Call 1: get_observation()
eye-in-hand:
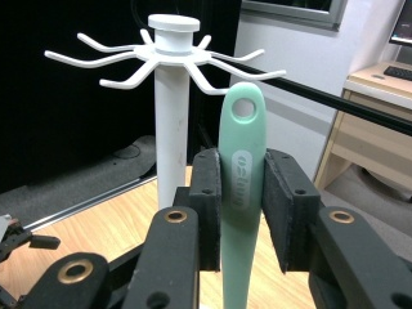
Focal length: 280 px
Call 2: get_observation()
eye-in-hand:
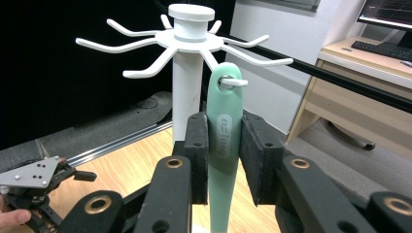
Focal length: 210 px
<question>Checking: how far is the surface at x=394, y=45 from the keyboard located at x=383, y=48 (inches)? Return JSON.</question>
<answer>{"result_in": 6.2}</answer>
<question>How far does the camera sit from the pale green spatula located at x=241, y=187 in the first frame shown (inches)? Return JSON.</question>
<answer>{"result_in": 4.1}</answer>
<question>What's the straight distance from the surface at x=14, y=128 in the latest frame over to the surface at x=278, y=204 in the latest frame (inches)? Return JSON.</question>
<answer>{"result_in": 58.1}</answer>
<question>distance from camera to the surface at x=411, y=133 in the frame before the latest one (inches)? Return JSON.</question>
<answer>{"result_in": 34.4}</answer>
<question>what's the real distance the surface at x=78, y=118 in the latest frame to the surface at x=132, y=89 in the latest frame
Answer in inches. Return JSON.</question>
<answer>{"result_in": 15.6}</answer>
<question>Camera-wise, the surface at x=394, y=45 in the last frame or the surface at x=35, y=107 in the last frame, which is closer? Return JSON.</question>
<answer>{"result": "surface at x=35, y=107 in the last frame"}</answer>
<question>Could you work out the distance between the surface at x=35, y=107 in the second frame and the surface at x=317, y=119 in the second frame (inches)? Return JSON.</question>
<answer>{"result_in": 80.1}</answer>
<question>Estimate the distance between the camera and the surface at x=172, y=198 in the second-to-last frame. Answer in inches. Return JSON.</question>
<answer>{"result_in": 7.4}</answer>
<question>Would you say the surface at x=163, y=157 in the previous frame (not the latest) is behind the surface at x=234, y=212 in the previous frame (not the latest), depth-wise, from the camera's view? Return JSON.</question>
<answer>{"result": true}</answer>
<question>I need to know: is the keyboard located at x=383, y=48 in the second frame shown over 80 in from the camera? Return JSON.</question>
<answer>{"result": false}</answer>
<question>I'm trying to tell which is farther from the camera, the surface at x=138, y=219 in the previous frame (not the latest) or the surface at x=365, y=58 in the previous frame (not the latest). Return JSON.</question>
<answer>{"result": "surface at x=365, y=58 in the previous frame (not the latest)"}</answer>
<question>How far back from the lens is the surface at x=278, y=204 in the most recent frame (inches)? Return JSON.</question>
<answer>{"result_in": 3.0}</answer>
